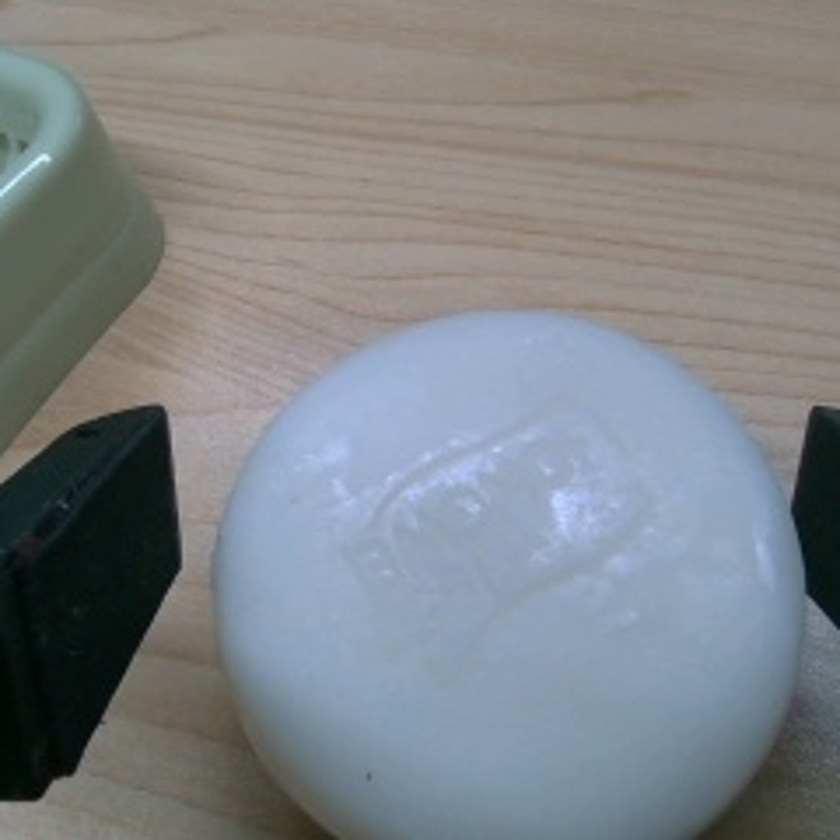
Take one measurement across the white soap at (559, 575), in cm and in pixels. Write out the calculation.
Real size ≈ 6.2 cm
Edge pixels: (215, 575), (803, 575)
Apparent size = 803 − 215 = 588 px
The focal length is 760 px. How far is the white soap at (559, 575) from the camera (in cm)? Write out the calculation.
Depth = focal length × real size ÷ apparent size = 760 × 6.2 ÷ 588 = 8.0 cm
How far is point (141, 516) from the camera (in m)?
0.082
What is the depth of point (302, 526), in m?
0.082
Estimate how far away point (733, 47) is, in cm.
17.0
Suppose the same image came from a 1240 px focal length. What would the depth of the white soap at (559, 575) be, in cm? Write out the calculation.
Depth = focal length × real size ÷ apparent size = 1240 × 6.2 ÷ 588 = 13.1 cm
